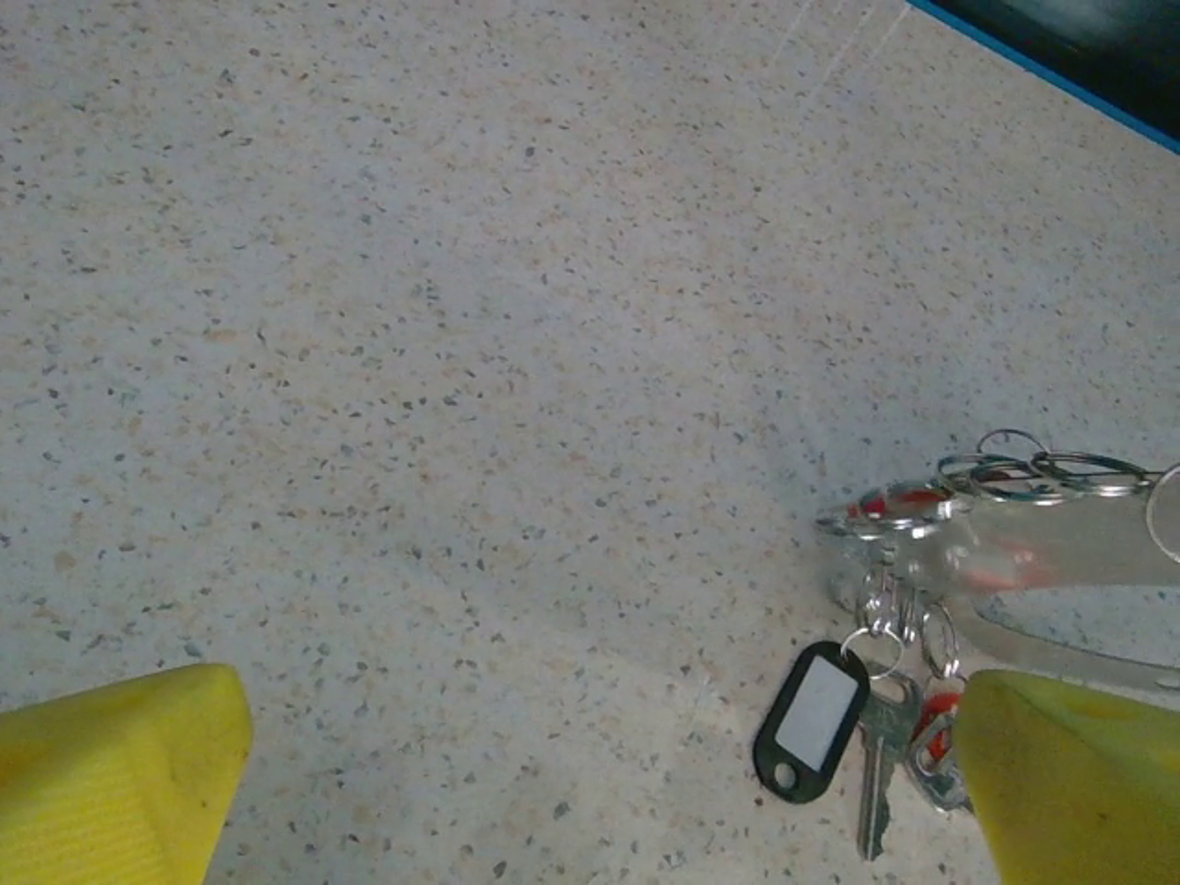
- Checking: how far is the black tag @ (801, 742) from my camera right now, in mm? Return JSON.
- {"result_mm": 199}
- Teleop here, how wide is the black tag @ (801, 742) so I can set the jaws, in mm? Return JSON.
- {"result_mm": 24}
